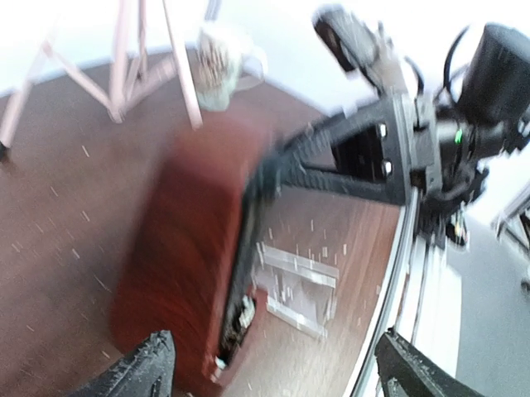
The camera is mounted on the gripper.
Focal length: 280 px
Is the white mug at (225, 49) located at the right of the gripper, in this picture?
No
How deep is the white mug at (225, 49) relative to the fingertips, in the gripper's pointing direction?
402 mm
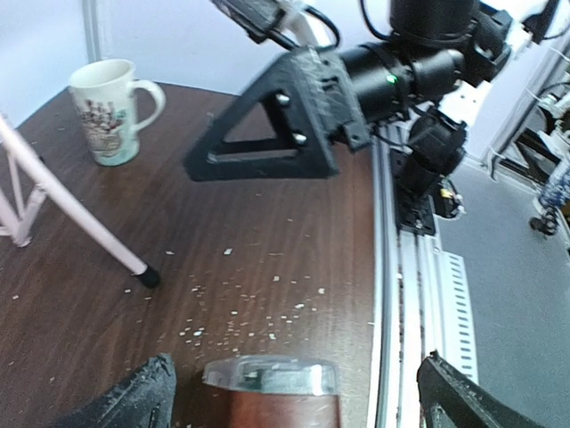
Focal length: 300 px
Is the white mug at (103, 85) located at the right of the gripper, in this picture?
No
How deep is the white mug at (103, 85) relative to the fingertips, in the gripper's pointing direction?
263 mm
